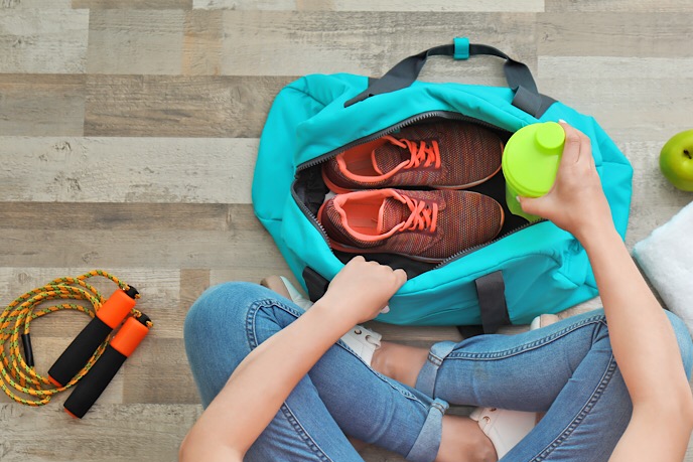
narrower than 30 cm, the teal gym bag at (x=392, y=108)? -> No
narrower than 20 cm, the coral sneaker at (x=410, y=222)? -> Yes
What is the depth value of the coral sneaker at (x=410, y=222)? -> Depth: 132.3 cm.
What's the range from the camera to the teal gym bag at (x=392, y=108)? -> It's about 129.5 cm away.
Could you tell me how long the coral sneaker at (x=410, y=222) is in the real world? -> I'd put the coral sneaker at (x=410, y=222) at 24.6 cm.
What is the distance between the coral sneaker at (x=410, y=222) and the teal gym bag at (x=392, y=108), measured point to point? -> Close to 15.3 cm.
